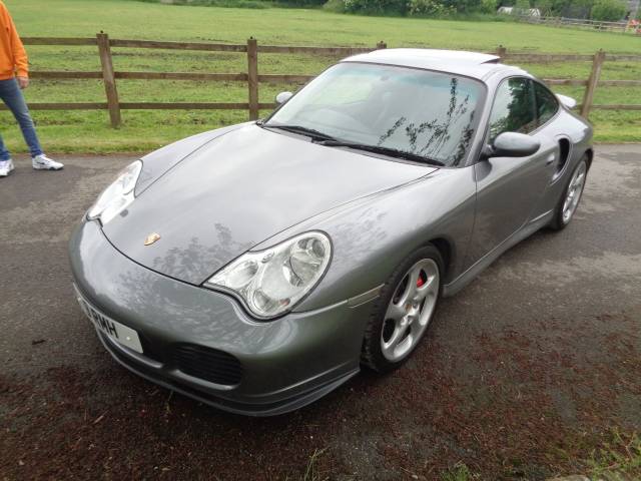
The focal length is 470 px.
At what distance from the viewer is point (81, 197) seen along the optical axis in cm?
455

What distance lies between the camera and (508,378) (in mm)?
2467

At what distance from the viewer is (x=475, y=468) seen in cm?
194

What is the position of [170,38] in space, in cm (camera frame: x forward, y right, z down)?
(2214, -702, -947)

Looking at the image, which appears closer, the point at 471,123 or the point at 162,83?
the point at 471,123

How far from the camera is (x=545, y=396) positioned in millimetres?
2357

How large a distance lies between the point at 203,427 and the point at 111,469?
38 cm

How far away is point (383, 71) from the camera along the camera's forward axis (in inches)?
126

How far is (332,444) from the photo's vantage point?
6.60 ft

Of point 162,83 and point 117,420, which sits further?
point 162,83

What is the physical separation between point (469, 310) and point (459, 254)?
1.95 feet

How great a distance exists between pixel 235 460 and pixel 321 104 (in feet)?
7.41

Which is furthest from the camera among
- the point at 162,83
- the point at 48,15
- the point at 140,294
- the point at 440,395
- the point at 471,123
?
the point at 48,15

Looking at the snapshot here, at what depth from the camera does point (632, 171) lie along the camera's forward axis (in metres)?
6.36

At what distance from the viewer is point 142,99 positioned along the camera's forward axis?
395 inches

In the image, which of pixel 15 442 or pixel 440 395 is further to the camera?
pixel 440 395

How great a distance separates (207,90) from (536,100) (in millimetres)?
9625

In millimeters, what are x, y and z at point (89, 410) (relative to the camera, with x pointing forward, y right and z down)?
(2094, -1024, 753)

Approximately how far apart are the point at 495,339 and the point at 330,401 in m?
1.15

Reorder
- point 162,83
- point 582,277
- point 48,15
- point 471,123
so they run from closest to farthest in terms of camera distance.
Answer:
point 471,123
point 582,277
point 162,83
point 48,15

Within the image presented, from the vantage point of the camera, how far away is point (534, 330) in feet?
9.52

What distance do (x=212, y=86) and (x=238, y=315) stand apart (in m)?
11.7

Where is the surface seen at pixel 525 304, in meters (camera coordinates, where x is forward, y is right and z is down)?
(3.19, 1.38, 0.43)
